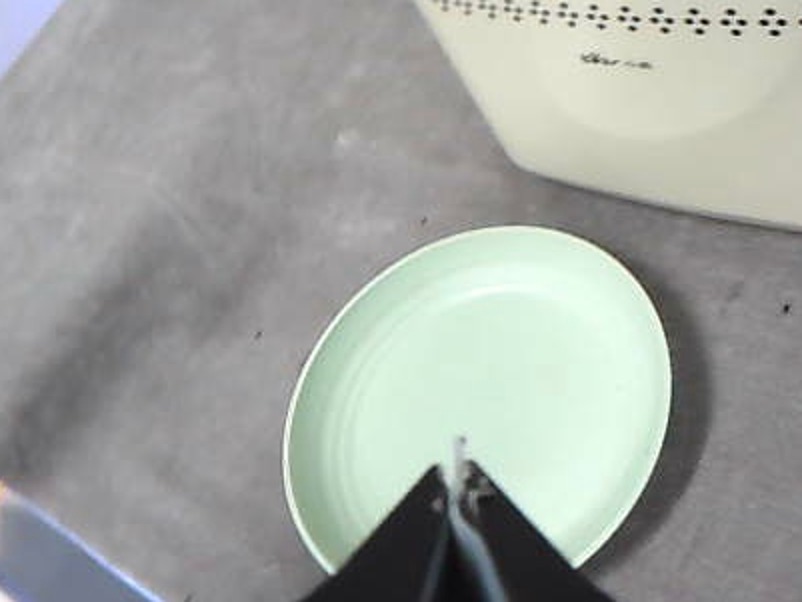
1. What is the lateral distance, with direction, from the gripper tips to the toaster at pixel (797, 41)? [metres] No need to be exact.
right by 0.12 metres
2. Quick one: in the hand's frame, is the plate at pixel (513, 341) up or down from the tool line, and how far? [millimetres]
down by 106 millimetres
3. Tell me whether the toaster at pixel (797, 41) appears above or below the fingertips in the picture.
above
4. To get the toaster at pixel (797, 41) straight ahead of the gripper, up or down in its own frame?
up
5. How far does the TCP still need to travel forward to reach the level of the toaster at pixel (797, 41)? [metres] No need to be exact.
0.20 metres
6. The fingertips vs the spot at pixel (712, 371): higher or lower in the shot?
lower
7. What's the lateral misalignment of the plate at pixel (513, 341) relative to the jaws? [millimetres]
right by 30 millimetres
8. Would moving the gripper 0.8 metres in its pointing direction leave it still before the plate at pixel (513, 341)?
no
